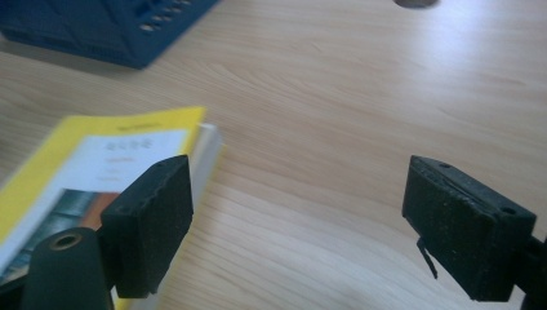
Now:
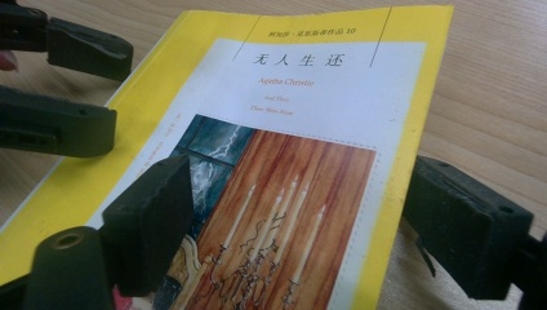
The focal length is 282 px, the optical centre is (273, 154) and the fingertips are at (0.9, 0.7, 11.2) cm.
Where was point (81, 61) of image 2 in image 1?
out of view
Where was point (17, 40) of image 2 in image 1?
out of view
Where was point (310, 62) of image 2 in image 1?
[135, 146]
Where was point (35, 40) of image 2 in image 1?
out of view
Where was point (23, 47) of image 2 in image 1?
out of view
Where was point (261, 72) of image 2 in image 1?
[107, 155]
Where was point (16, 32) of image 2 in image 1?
out of view
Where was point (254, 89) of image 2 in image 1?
[101, 166]
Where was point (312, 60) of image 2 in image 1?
[136, 144]
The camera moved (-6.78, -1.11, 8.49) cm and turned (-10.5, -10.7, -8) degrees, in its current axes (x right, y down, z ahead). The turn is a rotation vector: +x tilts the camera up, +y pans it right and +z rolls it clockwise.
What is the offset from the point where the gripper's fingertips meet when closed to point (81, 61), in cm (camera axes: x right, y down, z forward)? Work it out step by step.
Match in image 1: out of view, so can't triangulate
Depth: about 15.8 cm
Right of the camera: about -10.9 cm
Down from the camera: about -5.3 cm
Offset = (right, down, depth) - fingertips = (-10.9, -5.3, 15.8) - (0.9, 0.7, 11.2) = (-11.8, -6.0, 4.6) cm
If I closed now, would that point be between the fingertips? no
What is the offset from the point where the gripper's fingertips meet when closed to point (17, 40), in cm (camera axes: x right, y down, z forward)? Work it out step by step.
Match in image 1: out of view, so can't triangulate
Depth: about 14.7 cm
Right of the camera: about -13.5 cm
Down from the camera: about -6.0 cm
Offset = (right, down, depth) - fingertips = (-13.5, -6.0, 14.7) - (0.9, 0.7, 11.2) = (-14.4, -6.7, 3.5) cm
If I closed now, would that point be between the fingertips? no
